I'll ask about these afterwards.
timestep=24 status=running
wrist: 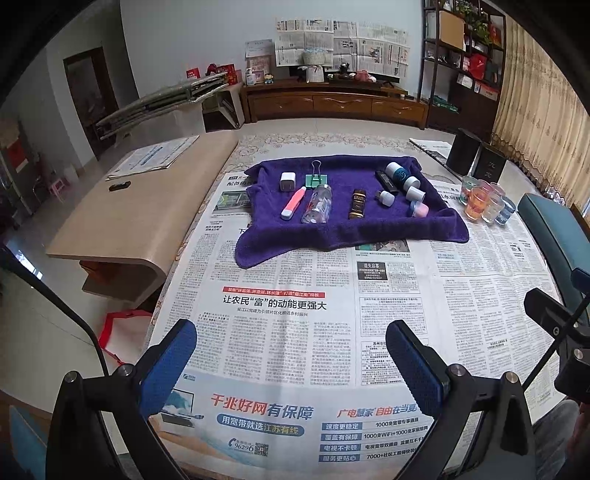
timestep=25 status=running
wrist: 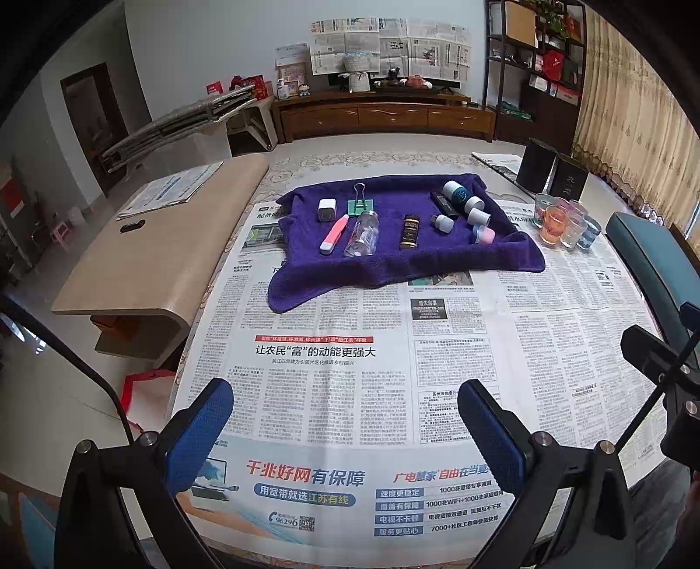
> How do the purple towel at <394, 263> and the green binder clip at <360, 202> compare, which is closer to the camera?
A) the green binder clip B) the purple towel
B
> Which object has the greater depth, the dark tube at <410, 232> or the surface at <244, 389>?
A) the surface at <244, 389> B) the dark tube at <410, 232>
B
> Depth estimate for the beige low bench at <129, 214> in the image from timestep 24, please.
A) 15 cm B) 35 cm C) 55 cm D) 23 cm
B
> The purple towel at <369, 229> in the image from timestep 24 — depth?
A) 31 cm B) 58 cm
A
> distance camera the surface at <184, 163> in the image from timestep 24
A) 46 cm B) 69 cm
A
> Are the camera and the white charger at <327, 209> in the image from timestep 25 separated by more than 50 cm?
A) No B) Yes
A
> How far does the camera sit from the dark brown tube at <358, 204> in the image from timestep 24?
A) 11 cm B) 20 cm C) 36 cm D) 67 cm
C
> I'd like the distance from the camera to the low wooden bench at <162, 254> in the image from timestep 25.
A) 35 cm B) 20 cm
A
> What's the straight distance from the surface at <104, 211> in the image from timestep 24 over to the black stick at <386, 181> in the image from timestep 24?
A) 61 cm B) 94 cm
A
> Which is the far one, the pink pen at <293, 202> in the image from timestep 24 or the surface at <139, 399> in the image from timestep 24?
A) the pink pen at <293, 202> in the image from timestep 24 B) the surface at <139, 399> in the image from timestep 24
A
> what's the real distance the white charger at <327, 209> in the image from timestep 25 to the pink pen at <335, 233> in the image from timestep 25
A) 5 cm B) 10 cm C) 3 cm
A
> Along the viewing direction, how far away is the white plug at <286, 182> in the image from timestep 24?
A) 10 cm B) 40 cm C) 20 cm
B
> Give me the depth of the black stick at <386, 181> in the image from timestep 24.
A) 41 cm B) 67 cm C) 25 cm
A
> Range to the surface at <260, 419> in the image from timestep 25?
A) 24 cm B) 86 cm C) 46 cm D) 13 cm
A
